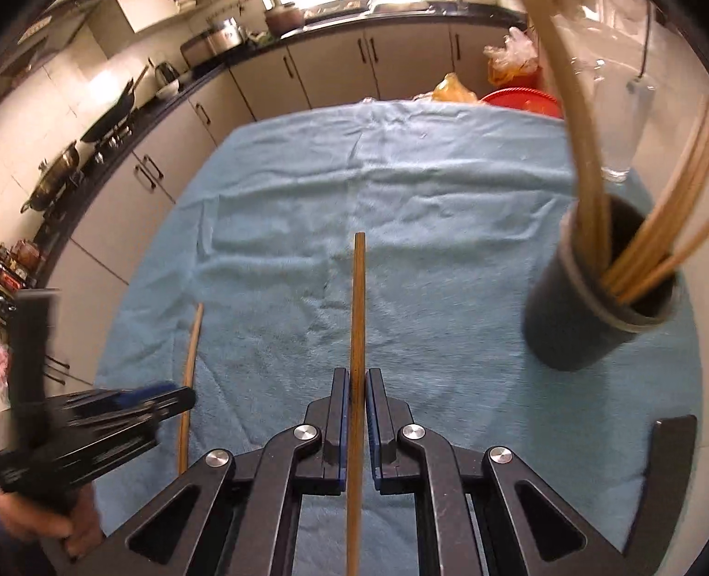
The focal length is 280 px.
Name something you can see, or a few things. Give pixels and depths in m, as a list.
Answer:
- towel (427,224): 0.245 m
- red container (519,97): 0.567 m
- dark utensil holder (583,316): 0.107 m

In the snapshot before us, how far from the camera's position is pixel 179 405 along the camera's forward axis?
6.79 inches

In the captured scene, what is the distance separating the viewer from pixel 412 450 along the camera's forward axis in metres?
0.067

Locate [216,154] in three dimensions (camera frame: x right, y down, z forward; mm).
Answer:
(-247, -244, 428)

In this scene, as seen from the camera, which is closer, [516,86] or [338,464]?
[338,464]

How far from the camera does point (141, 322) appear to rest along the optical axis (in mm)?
267

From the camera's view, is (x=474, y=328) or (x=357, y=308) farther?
(x=474, y=328)

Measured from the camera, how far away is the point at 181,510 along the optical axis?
0.041 metres

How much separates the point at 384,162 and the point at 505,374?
0.253 metres

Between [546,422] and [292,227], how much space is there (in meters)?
0.282

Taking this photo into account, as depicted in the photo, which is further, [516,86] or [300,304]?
[516,86]

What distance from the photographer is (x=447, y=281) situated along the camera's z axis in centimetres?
21.4

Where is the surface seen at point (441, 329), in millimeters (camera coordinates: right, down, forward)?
(63, 30, 197)

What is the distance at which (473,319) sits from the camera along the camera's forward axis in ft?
0.640

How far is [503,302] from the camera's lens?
196mm

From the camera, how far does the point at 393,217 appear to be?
0.845 feet

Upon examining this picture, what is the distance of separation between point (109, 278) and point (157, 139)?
56.8cm
